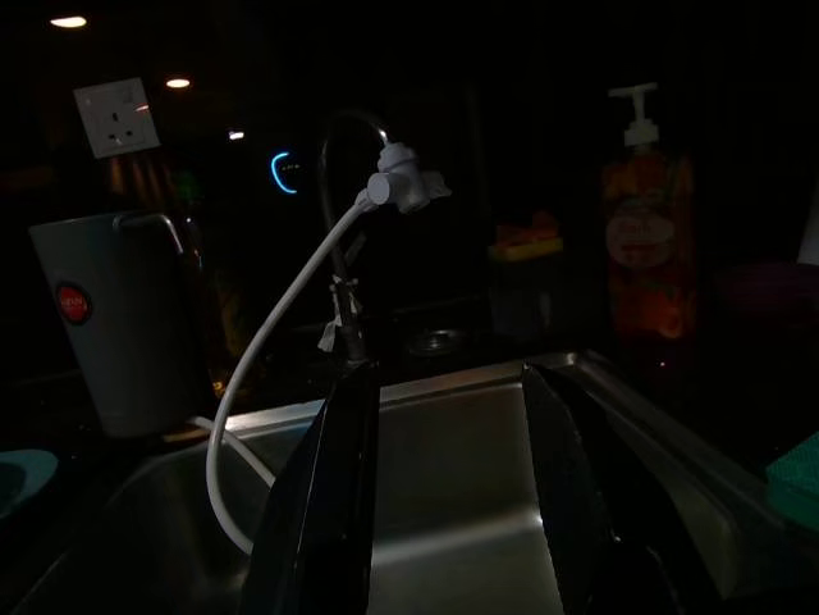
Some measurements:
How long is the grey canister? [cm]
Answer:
23.9 centimeters.
